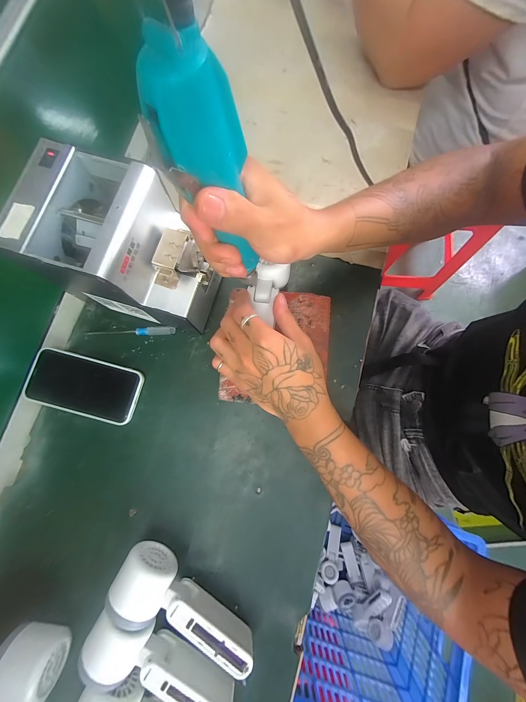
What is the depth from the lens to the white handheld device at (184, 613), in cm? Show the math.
Edges: (108, 589), (252, 653)
Real size parallel to the image plane ~ 16.8 cm
Size in pixels = sqrt((252 - 108)**2 + (653 - 589)**2) = 158 px
Focal length ~ 260 px
Distance = focal length * real size / size in pixels = 260 * 16.8 / 158 = 27.6 cm
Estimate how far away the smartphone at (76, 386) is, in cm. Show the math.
Edges: (30, 371), (137, 401)
Real size parallel to the image plane ~ 14.9 cm
Size in pixels = sqrt((137 - 30)**2 + (401 - 371)**2) = 111 px
Distance = focal length * real size / size in pixels = 260 * 14.9 / 111 = 34.9 cm
